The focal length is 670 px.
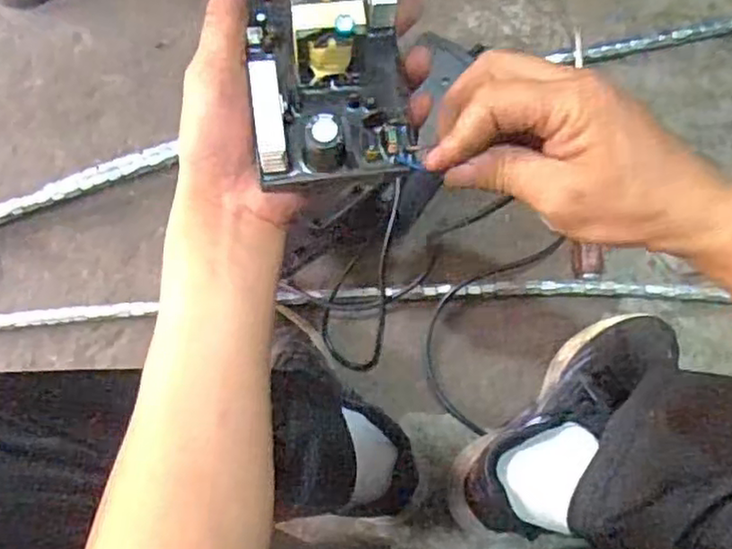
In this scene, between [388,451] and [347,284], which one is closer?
[388,451]

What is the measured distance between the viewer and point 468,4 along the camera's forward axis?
2.425 feet

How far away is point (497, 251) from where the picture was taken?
665 millimetres

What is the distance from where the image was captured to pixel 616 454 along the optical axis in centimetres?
51.2

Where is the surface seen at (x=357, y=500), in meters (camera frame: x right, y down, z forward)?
(-0.007, 0.185, 0.544)

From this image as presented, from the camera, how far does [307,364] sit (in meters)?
0.600

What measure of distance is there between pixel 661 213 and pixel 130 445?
0.278 meters

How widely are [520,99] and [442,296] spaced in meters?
0.378

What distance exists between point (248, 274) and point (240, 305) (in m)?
0.017

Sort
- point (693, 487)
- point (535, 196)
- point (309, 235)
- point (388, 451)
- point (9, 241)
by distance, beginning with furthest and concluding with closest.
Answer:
point (9, 241) > point (309, 235) > point (388, 451) > point (693, 487) > point (535, 196)

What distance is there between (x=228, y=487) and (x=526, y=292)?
413mm

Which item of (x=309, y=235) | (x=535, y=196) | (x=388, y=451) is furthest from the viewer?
(x=309, y=235)

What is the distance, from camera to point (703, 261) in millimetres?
306

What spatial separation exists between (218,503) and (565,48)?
23.93 inches

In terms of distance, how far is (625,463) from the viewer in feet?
1.653

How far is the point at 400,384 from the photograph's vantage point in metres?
0.665

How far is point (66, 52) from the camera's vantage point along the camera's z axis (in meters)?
0.729

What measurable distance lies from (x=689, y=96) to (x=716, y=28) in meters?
0.074

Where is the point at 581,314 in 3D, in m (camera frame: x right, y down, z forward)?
(0.216, 0.041, 0.678)

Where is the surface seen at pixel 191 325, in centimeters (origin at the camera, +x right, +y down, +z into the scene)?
(-9.0, 2.7, 34.5)

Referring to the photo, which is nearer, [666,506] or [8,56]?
[666,506]

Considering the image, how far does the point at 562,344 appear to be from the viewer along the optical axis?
666 mm

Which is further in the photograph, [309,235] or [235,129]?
[309,235]
